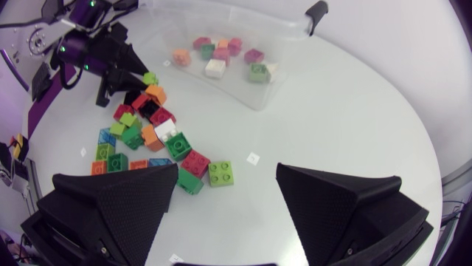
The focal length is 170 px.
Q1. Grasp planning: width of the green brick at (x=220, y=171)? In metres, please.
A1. About 0.03 m.

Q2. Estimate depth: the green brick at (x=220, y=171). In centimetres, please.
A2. About 22 cm.

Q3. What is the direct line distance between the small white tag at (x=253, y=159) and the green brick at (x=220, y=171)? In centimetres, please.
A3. About 6 cm.

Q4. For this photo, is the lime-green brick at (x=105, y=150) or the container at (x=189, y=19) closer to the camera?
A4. The container.

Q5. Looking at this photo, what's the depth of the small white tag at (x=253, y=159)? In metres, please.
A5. About 0.25 m.

